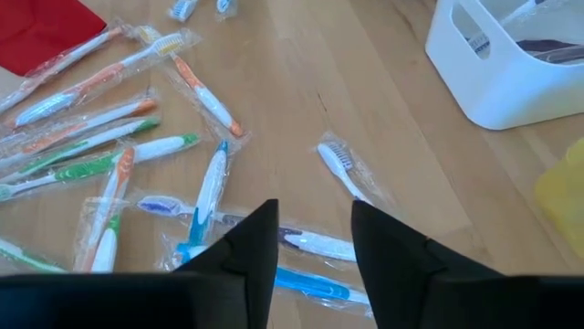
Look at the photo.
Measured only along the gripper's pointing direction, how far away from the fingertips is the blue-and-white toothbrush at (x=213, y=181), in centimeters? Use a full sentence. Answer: In the gripper's forward direction, the gap from the tips to the blue-and-white toothbrush at (x=213, y=181) measures 11.4 centimeters.
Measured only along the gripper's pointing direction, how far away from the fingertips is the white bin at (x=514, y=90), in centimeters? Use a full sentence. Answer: In the gripper's forward direction, the gap from the tips to the white bin at (x=514, y=90) measures 11.9 centimeters.
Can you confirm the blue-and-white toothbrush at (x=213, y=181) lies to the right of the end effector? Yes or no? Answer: no
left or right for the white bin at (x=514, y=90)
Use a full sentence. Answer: Measured against the claw, the white bin at (x=514, y=90) lies right.
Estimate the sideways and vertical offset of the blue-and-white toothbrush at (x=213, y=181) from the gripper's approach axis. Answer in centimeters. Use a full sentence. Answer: The in-plane displacement from the gripper axis to the blue-and-white toothbrush at (x=213, y=181) amounts to 7.0 centimeters left and 3.8 centimeters down.
